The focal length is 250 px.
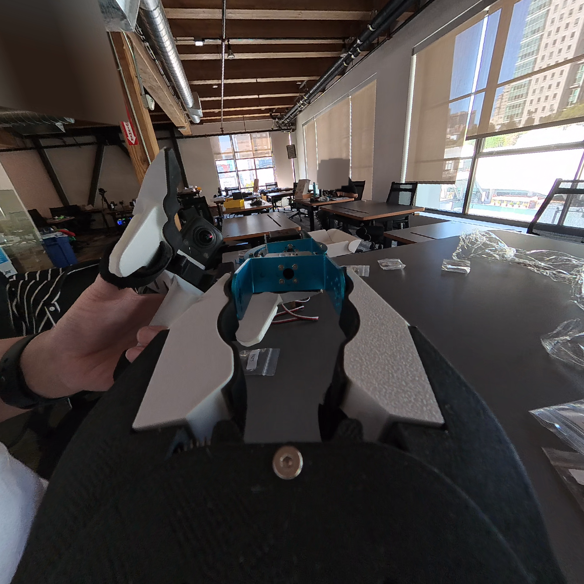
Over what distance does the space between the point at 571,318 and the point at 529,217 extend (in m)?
4.034

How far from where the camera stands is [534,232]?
2060mm

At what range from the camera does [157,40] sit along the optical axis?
114.23 inches

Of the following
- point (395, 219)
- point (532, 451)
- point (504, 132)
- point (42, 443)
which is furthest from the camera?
point (504, 132)

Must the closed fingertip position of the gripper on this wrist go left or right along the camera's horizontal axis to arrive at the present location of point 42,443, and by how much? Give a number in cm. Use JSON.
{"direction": "left", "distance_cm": 87.3}

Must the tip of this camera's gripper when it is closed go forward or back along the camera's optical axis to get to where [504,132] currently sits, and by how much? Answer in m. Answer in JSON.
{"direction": "forward", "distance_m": 2.910}

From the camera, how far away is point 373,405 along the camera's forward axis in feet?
0.213

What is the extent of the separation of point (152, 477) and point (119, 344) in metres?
0.182

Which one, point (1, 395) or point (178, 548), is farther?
point (1, 395)

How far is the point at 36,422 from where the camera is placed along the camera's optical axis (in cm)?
88.7

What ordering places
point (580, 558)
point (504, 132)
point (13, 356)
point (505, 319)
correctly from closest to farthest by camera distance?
1. point (580, 558)
2. point (13, 356)
3. point (505, 319)
4. point (504, 132)

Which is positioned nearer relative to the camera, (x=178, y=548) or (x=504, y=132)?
(x=178, y=548)

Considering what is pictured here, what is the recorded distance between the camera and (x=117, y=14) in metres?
1.826

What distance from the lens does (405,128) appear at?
4331 millimetres

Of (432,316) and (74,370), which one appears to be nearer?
(74,370)

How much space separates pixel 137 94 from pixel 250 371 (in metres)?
3.585

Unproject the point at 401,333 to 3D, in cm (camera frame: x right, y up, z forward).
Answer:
(4.0, -1.5, 8.8)

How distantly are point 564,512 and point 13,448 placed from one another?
1.372m

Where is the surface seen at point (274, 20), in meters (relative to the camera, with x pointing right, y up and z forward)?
(-0.262, 4.126, 3.728)

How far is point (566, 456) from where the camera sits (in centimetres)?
15.2

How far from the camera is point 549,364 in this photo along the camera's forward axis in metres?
0.216

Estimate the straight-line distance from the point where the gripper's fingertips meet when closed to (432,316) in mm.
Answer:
232

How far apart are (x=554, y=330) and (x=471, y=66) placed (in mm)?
4775

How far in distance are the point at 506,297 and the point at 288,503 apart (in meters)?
0.395

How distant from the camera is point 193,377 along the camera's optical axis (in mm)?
72

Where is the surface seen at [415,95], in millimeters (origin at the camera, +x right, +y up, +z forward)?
(2070, 3282, 4102)

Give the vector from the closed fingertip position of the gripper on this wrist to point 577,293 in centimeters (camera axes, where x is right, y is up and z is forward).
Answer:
(34.6, -1.5, 14.2)
